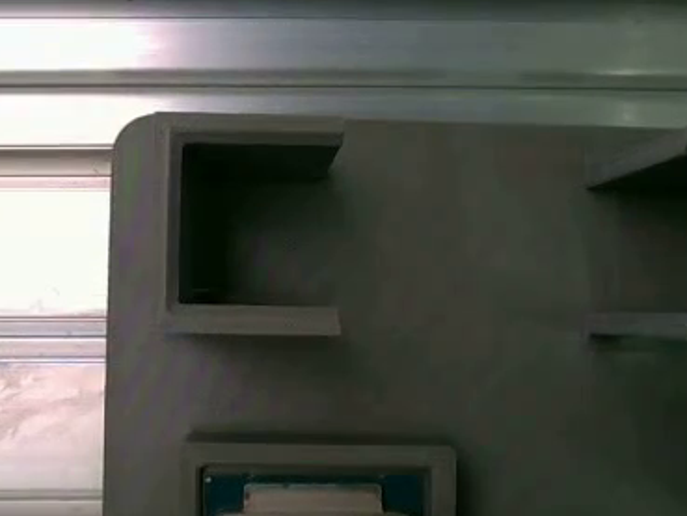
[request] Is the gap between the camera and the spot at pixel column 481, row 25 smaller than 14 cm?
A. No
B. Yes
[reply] A
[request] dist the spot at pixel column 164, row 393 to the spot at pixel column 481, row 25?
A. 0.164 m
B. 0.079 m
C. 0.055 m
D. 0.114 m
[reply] D
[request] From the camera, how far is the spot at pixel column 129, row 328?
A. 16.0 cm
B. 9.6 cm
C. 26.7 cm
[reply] A
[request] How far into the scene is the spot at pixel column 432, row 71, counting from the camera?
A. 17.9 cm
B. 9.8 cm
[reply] A
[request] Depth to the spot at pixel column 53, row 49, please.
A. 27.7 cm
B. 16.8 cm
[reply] B
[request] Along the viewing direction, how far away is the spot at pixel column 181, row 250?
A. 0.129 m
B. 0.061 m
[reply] A
